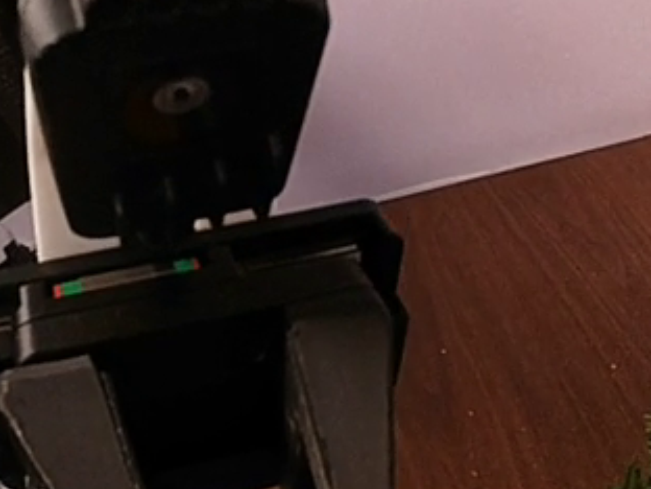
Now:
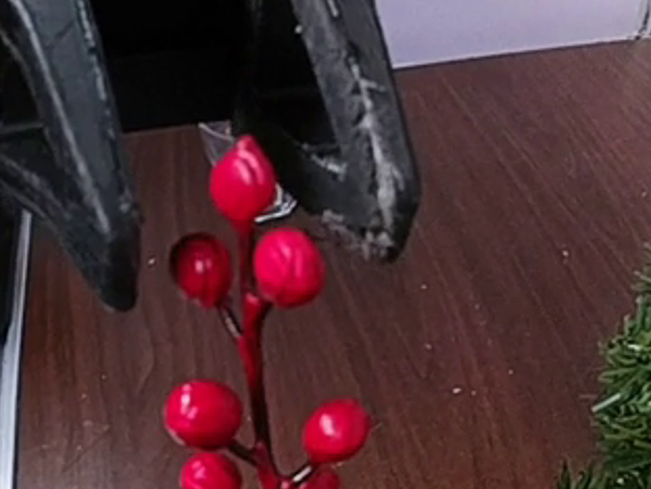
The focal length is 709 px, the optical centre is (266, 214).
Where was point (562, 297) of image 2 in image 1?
[609, 414]
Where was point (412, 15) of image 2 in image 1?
[458, 129]
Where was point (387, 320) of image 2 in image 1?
[434, 449]
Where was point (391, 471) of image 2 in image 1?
out of view
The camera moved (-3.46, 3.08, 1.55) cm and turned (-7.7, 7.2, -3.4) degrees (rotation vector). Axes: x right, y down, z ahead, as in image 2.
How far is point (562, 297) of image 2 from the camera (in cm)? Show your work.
In image 1: (609, 414)
Lens distortion: too large to triangulate
Estimated depth ≈ 47.6 cm
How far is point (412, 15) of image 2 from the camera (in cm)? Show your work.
In image 1: (458, 129)
Lens distortion: too large to triangulate
Estimated depth ≈ 72.8 cm
